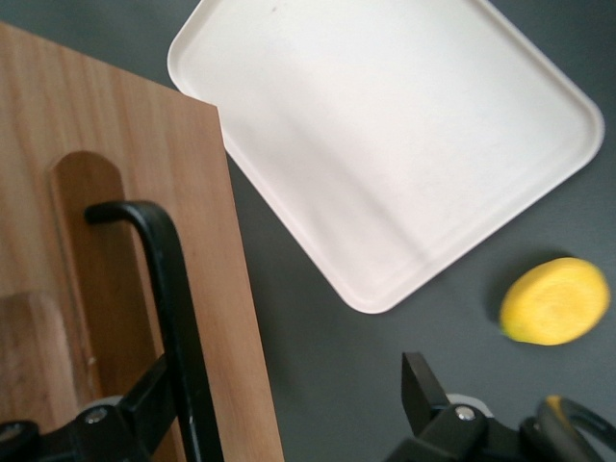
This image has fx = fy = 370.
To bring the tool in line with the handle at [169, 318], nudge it left.
